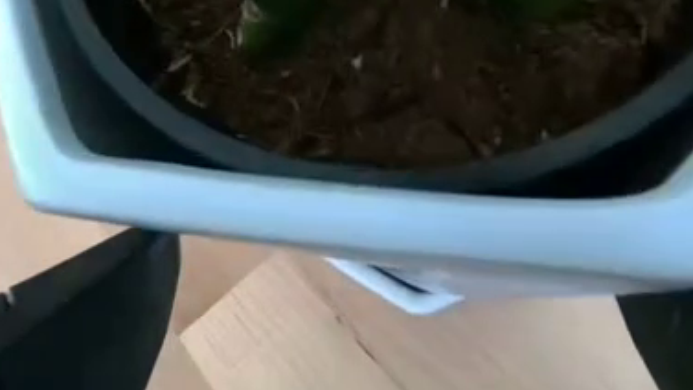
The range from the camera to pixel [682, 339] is 4 in.
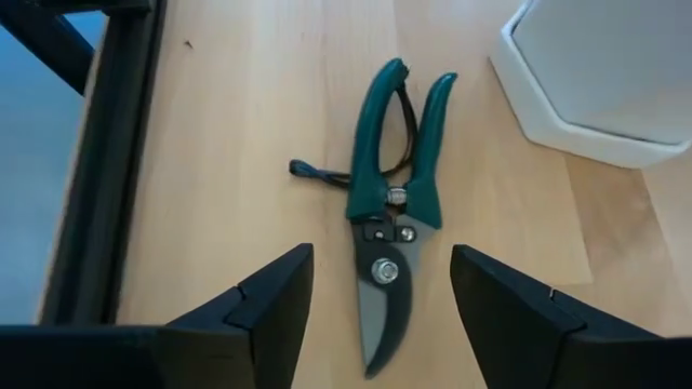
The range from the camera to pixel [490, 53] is 9 in.
